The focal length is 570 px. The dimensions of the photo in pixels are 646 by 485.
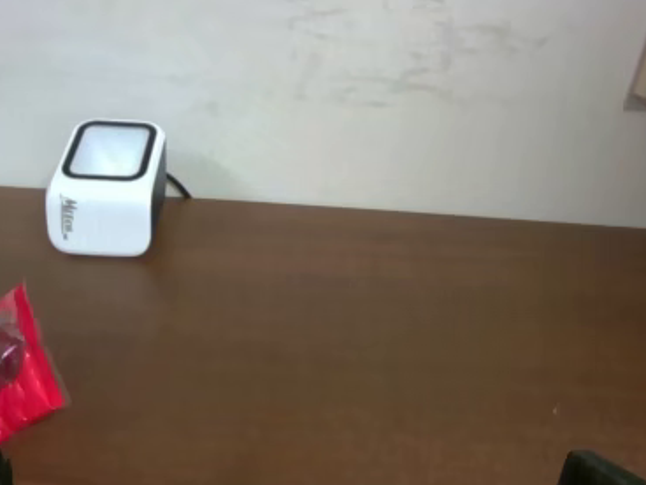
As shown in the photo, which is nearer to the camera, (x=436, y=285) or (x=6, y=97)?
(x=436, y=285)

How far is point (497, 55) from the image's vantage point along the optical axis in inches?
22.08

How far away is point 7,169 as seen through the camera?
1.975ft

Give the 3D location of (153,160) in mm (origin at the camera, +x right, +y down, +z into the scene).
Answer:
(-154, -73, 509)

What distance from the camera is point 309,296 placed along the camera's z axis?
46.6 cm

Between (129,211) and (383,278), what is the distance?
0.743ft

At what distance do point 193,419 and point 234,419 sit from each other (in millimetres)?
24

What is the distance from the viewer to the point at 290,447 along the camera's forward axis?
319mm

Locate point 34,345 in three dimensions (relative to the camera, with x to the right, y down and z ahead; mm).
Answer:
(-163, 58, 307)

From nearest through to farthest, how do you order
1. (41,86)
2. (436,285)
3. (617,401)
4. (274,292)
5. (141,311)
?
(617,401) → (141,311) → (274,292) → (436,285) → (41,86)

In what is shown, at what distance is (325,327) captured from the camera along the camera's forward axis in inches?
16.90

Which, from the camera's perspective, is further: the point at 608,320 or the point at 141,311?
the point at 608,320

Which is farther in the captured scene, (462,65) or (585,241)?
(585,241)

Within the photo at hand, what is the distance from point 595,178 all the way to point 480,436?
1.276 feet

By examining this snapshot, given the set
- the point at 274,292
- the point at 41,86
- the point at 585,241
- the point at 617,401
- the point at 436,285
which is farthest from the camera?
the point at 585,241

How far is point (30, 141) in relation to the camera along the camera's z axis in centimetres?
58.8

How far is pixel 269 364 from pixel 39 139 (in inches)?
15.17

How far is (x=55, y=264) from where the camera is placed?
0.47 m

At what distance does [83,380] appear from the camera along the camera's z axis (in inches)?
13.77

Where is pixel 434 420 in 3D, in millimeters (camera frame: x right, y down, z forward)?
(68, 110, 351)

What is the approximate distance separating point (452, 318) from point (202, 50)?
1.123 feet

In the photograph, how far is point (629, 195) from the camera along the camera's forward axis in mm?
638

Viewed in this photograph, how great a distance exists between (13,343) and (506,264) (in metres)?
0.43
